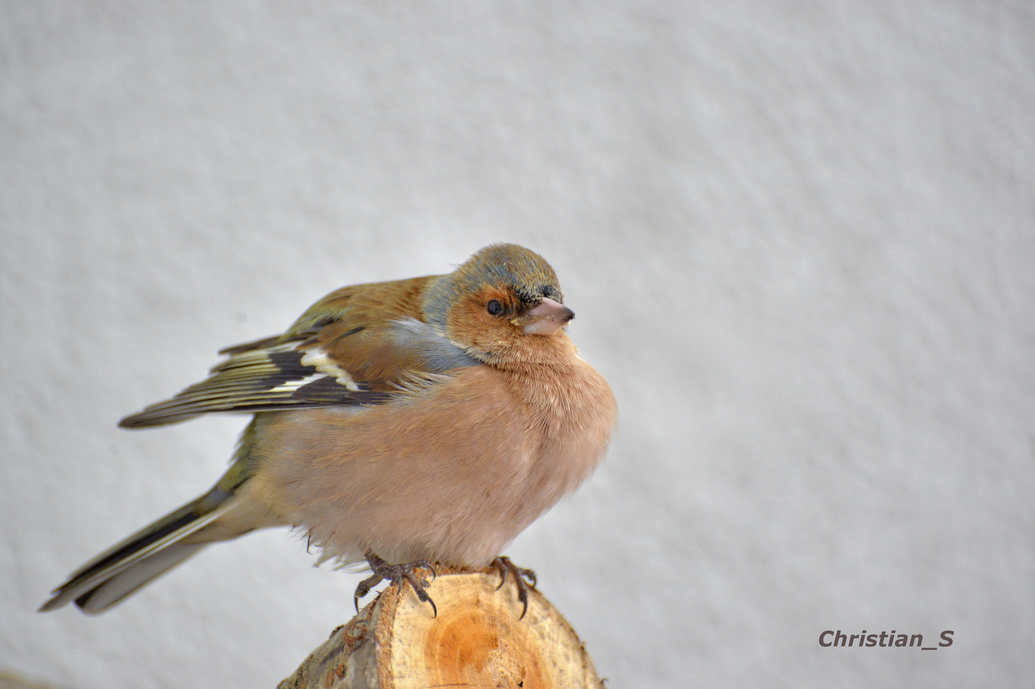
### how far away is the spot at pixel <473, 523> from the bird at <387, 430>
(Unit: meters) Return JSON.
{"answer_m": 0.028}

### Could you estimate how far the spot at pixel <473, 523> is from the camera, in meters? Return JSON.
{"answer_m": 0.231}

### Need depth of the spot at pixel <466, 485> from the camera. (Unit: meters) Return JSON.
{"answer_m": 0.227}

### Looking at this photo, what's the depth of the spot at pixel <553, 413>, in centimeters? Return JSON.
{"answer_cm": 23.7}

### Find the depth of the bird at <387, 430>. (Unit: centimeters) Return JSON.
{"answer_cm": 23.1}

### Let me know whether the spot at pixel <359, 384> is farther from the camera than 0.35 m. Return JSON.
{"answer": false}

